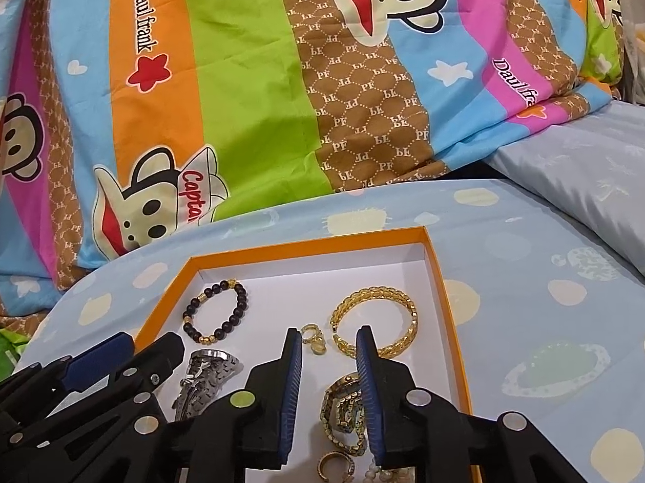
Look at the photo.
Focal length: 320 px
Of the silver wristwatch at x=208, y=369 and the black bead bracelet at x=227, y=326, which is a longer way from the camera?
The black bead bracelet.

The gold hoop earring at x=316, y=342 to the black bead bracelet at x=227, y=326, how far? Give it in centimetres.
Approx. 7.2 cm.

